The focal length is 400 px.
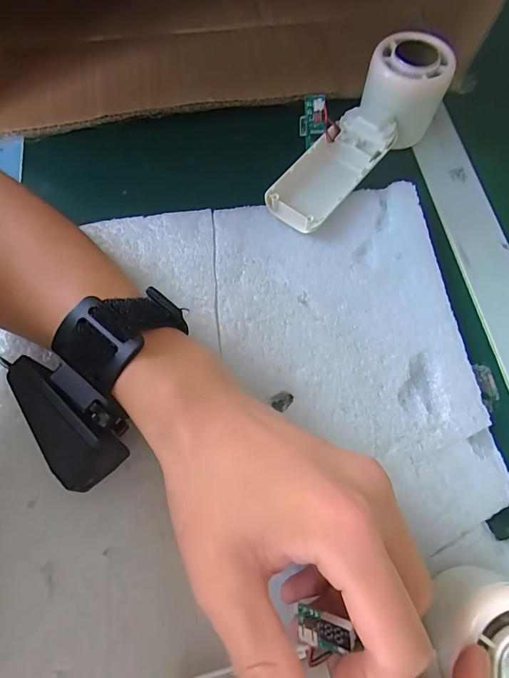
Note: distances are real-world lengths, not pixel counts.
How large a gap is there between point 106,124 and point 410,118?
22.7 centimetres

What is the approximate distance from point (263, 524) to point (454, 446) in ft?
0.463

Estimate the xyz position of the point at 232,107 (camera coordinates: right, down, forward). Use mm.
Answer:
(-18, -184, 316)

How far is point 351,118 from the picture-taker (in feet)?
0.937

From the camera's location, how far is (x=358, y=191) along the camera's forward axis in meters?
0.277

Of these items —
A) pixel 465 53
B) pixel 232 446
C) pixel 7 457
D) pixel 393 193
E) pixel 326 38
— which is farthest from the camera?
pixel 326 38

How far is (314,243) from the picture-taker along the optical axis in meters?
0.266

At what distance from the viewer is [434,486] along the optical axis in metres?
0.211

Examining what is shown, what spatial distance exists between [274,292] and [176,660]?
196 mm

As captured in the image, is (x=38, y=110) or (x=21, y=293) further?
(x=38, y=110)

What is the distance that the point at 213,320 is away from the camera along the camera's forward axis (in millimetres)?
245

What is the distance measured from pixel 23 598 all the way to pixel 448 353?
25.8 cm

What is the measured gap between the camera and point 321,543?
0.123 m

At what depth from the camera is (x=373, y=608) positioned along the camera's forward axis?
0.392ft

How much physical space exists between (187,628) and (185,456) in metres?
0.101

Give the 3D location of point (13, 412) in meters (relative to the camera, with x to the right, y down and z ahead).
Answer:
(-0.135, 0.041, 0.223)

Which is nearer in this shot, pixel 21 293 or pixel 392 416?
pixel 21 293

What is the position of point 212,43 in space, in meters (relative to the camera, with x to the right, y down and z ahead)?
(-0.037, -0.262, 0.354)

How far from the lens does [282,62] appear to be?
346mm

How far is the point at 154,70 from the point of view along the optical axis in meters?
0.326

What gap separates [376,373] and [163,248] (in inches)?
6.14

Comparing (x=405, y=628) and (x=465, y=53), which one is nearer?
(x=405, y=628)

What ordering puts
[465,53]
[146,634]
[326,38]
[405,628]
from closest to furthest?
[405,628]
[146,634]
[465,53]
[326,38]
